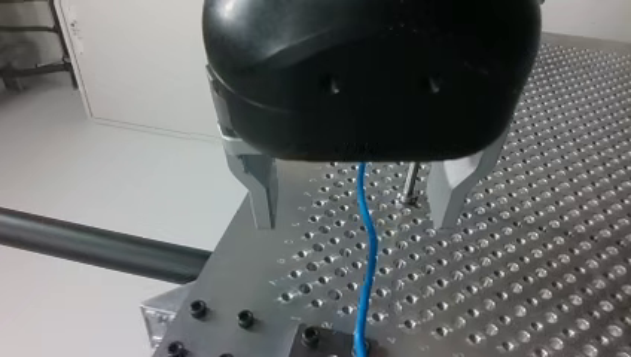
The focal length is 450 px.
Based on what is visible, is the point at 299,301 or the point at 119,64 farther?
the point at 119,64

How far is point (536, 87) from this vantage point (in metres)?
0.591

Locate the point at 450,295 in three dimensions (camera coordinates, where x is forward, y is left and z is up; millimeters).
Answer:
(309, -89, -73)

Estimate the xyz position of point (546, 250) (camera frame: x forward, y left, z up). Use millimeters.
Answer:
(350, -175, -48)

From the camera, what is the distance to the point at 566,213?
388mm

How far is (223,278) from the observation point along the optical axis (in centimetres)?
30.7

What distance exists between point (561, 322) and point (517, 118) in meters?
0.286

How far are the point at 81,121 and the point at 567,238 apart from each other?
6.022 ft

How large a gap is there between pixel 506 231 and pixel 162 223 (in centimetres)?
118.0

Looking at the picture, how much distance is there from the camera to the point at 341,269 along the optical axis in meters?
0.322

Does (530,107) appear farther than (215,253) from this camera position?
Yes

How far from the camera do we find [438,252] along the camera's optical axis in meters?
0.341

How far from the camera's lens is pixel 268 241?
1.107 ft

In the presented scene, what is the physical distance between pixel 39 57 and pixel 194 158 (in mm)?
881

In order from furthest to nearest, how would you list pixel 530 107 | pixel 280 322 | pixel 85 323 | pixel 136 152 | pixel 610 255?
pixel 136 152 → pixel 85 323 → pixel 530 107 → pixel 610 255 → pixel 280 322

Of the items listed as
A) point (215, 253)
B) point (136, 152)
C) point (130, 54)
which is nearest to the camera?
point (215, 253)

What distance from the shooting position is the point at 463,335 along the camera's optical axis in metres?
0.283

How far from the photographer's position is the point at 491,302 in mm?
307

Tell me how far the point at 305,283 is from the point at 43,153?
1623 mm

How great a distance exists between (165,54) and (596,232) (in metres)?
1.441

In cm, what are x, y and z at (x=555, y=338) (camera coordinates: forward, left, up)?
(28.7, -14.9, -9.5)

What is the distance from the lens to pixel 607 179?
0.434 meters

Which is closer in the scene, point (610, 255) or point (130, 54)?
point (610, 255)
